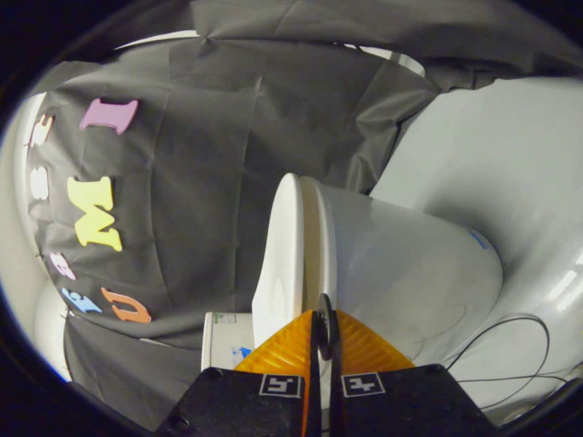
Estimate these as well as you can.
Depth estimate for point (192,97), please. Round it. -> ~73 cm
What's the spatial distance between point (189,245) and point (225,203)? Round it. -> ~30 cm
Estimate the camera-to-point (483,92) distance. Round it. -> ~34 cm
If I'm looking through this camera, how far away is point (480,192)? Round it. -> ~38 cm
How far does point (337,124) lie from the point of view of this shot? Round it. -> ~86 cm
